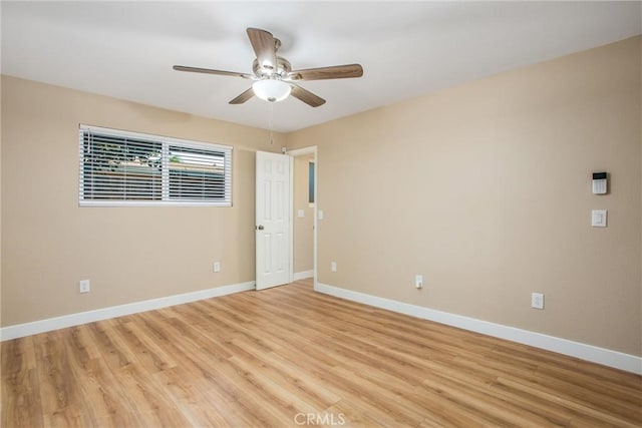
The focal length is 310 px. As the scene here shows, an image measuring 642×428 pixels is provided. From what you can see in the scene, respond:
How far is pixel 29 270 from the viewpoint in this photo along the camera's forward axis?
10.1 ft

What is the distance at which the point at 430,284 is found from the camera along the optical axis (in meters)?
3.47

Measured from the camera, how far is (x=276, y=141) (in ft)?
17.0

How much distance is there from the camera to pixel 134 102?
370 centimetres

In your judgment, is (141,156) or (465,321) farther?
(141,156)

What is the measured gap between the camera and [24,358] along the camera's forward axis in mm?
2584

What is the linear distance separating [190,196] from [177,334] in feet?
6.09

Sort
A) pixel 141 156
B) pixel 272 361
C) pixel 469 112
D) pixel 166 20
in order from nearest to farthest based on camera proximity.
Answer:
pixel 166 20
pixel 272 361
pixel 469 112
pixel 141 156

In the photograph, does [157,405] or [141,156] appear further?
[141,156]

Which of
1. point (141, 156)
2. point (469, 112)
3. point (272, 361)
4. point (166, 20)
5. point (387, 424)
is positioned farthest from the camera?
point (141, 156)

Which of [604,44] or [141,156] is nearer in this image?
[604,44]

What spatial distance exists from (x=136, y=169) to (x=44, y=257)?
1285 mm

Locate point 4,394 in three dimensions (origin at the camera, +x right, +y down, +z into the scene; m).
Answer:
(-2.11, 1.20, 2.08)

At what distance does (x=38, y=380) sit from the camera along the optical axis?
7.43 ft

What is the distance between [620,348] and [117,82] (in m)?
4.99

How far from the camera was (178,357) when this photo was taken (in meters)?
2.62

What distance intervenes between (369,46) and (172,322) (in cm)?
337

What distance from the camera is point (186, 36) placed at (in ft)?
7.61

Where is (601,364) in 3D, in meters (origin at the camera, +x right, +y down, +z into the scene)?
(2.20, 1.18, 2.45)

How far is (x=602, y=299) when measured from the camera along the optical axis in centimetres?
247

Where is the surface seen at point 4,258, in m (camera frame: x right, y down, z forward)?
(-3.01, 0.42, 2.96)

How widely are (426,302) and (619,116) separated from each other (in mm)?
2339

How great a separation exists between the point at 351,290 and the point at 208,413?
8.71ft
